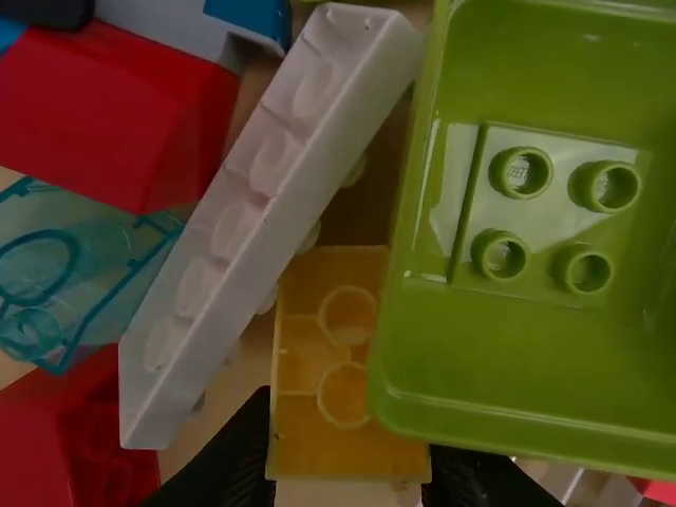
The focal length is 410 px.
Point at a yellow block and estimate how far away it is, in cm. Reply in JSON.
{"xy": [329, 454], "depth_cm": 8.0}
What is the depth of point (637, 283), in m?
0.076
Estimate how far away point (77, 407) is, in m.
0.091
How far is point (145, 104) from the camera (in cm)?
6.9
